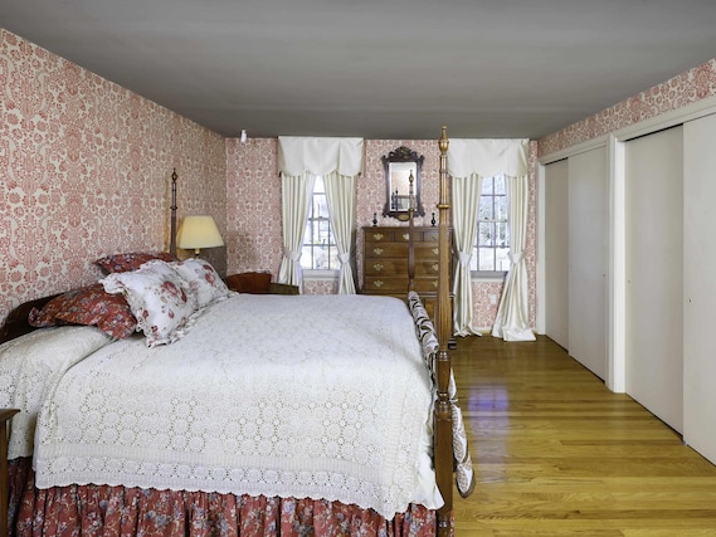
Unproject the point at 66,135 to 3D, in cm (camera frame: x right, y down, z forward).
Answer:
(-170, -78, 305)

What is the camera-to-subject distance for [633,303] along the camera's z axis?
4.22 m

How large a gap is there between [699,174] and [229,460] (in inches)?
122

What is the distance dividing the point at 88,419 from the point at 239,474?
25.9 inches

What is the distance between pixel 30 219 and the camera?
2.74m

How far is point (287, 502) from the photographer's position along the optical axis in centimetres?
216

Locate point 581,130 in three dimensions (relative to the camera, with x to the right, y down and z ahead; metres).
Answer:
(2.08, -1.29, 5.02)

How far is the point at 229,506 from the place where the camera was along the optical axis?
7.11 feet

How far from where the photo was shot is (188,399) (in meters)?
2.14

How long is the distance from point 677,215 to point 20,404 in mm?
3910

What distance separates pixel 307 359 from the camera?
7.50 feet

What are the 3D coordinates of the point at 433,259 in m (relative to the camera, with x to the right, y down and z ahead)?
(0.82, -0.10, 5.81)

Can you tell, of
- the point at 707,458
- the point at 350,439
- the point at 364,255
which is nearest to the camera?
the point at 350,439

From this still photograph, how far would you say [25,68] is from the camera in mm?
2711

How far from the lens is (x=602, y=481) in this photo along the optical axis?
2903 mm

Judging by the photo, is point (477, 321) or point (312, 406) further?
point (477, 321)

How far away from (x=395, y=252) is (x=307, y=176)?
54.0 inches

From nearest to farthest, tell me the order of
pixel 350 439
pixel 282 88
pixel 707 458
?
pixel 350 439, pixel 707 458, pixel 282 88

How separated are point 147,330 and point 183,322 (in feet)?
1.01

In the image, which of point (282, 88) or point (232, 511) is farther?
point (282, 88)

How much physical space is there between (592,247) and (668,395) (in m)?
1.57

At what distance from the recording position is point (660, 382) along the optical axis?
12.7 ft

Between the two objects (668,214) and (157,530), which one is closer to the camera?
(157,530)
